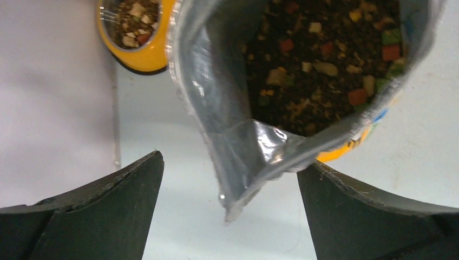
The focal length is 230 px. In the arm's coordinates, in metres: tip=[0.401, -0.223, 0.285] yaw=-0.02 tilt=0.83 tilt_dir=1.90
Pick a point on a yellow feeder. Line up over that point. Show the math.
Yellow feeder: at (144, 59)
Spot straight below the gripper: (284, 123)
Gap right in the image ≈ -0.260 m
Gap up in the image ≈ 0.118 m
Image right, in the arm's axes = (cos(yaw), sin(yaw)) = (cos(-0.02), sin(-0.02)) = (1.000, -0.020)
Image up, in the arm's axes = (-sin(yaw), cos(yaw)) = (0.020, 1.000)
Move = gap right × image right + gap up × image up = -0.260 × (1.000, -0.020) + 0.118 × (0.020, 1.000) = (-0.258, 0.123) m
Goal = tip + move = (0.401, -0.223) + (-0.258, 0.123) = (0.143, -0.100) m
Distance to move = √((-0.258)² + 0.123²) = 0.286 m
Lined up to begin with (within 0.02 m)? 0.286 ≥ 0.02, so no
